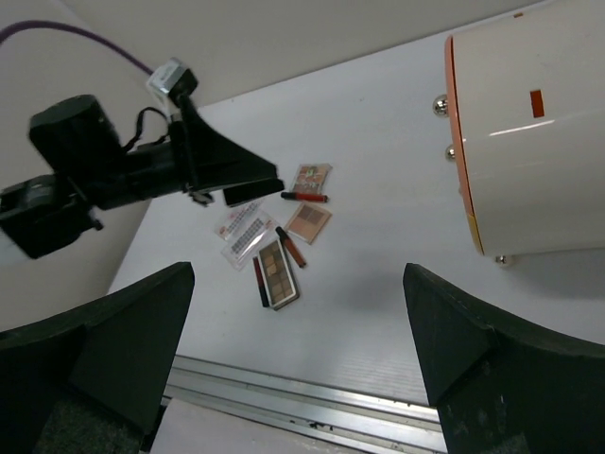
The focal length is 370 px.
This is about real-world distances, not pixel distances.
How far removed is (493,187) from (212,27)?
2.659 ft

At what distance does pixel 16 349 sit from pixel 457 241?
20.35 inches

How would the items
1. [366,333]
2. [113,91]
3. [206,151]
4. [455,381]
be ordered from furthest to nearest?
[113,91] > [366,333] > [206,151] > [455,381]

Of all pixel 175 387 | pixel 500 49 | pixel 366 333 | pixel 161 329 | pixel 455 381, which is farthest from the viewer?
pixel 175 387

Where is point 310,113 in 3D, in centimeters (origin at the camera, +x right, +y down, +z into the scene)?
(-0.1, -25.0, 83.2)

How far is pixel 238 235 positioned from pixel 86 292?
0.441m

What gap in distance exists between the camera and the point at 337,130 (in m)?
0.753

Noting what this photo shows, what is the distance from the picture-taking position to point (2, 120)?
30.46 inches

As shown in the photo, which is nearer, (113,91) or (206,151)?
(206,151)

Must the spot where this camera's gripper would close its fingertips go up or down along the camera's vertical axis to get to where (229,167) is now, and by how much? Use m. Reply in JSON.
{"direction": "up", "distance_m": 0.076}

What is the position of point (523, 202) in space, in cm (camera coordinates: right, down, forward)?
(18.2, -1.8, 31.5)

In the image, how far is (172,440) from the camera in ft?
1.874

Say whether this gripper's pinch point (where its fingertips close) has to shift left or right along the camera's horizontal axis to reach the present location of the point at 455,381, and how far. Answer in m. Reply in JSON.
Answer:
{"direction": "right", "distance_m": 0.043}

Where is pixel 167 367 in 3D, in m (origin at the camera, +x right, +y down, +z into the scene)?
(-0.049, 0.049, 0.126)

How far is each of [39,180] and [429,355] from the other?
0.443 m

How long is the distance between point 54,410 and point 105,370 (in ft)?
0.055

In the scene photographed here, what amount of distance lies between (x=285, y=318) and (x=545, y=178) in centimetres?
41.6

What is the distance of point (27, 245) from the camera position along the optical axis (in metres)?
0.371

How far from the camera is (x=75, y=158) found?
0.360m

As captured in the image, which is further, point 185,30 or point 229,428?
point 185,30

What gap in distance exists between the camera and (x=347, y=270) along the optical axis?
0.577m

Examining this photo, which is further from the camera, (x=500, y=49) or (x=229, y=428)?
(x=229, y=428)

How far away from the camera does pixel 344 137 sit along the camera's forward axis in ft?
2.410

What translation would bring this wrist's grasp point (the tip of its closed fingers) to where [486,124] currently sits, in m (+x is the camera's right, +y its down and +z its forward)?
(0.150, -0.101, 0.153)

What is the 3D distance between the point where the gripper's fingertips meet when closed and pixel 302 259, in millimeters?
479

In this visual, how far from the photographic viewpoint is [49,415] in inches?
2.74

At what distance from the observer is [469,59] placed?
32.3 centimetres
